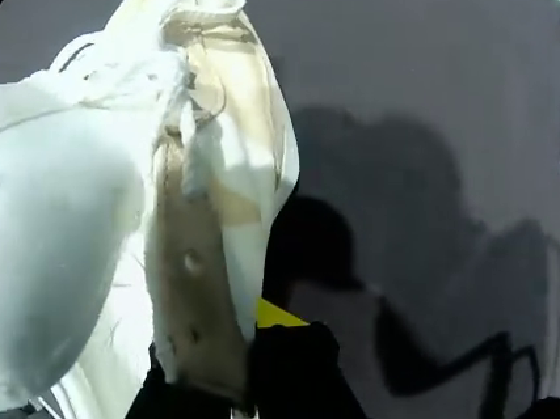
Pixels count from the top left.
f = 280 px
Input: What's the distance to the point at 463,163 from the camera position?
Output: ~18.0 cm
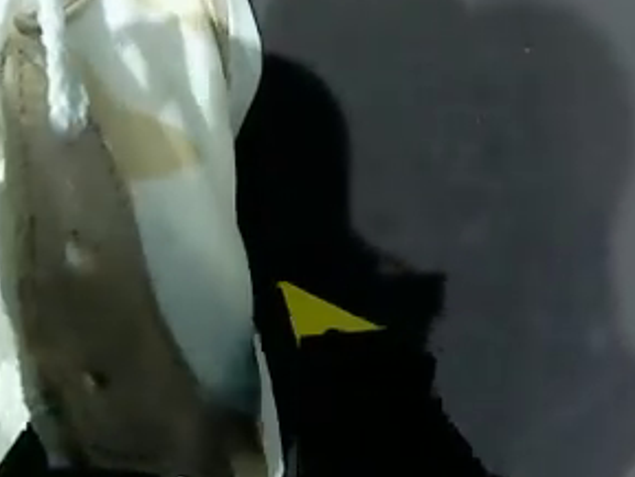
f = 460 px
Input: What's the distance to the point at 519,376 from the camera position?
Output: ~17.5 cm
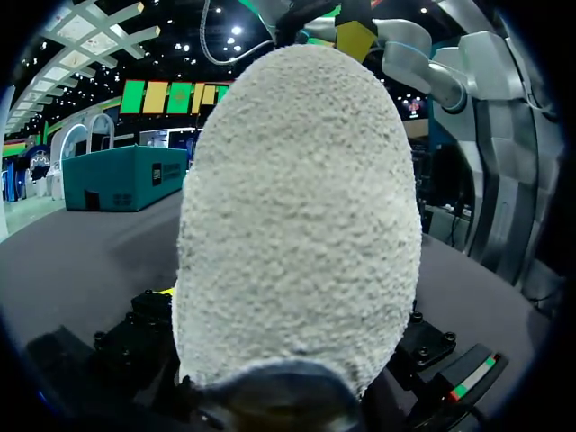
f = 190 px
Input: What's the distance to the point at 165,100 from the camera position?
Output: ~372.9 cm
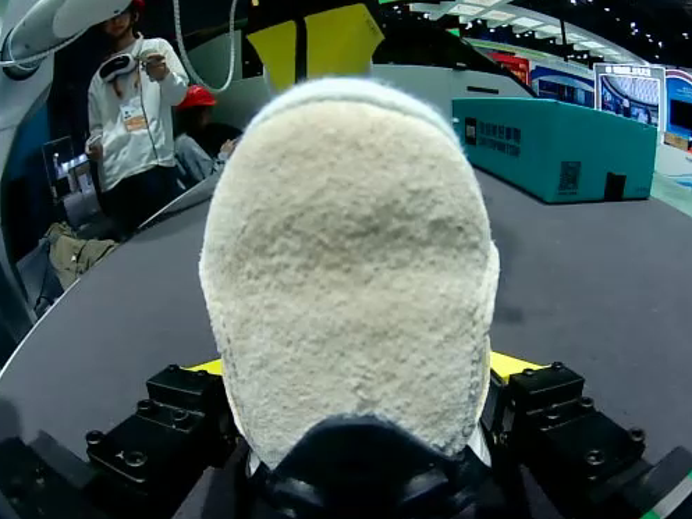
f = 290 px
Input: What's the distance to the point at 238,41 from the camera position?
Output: ~193.7 cm
